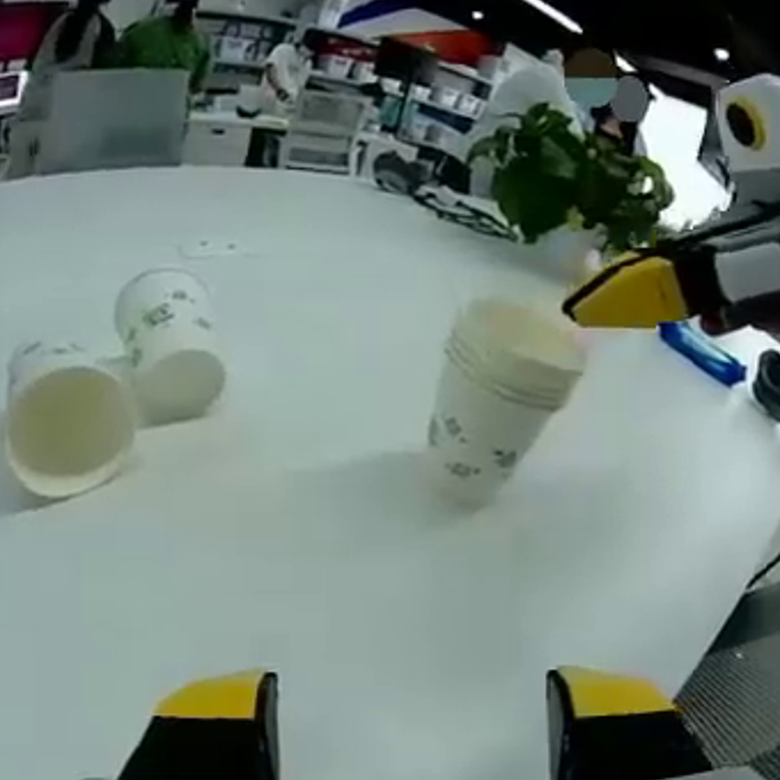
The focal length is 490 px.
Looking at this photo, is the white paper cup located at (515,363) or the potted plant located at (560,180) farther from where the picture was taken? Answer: The potted plant.
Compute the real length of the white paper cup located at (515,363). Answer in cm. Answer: 11.9 cm.
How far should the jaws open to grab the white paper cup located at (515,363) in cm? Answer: 5.8 cm.
